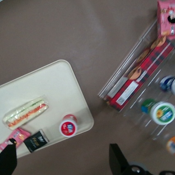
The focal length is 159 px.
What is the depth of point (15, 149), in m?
0.144
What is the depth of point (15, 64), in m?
0.553
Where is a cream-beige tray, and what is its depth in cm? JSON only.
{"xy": [56, 83], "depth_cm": 55.3}
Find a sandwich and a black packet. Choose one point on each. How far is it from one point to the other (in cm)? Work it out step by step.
Sandwich: at (26, 112), depth ~ 51.3 cm
Black packet: at (36, 141), depth ~ 54.9 cm
Difference across the image ~ 10.6 cm
Depth difference = 54.9 - 51.3 = 3.6 cm
Distance = sqrt(difference across the image**2 + depth difference**2) = sqrt(10.6**2 + 3.6**2) = 11.2 cm
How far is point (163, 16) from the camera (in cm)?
45.4
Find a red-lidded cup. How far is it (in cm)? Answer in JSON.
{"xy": [68, 126], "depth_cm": 48.3}
